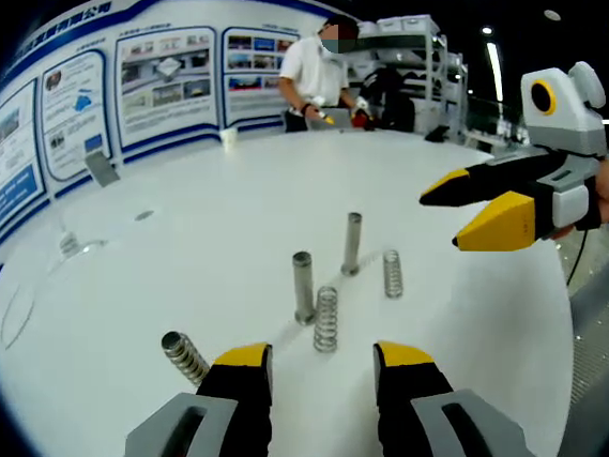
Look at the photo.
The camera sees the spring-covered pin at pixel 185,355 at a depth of 85 millimetres.
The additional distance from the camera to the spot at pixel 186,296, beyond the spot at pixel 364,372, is 64 millimetres.
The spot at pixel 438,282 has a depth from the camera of 183 millimetres.
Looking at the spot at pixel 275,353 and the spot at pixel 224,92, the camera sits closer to the spot at pixel 275,353.
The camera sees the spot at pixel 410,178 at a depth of 455 millimetres.
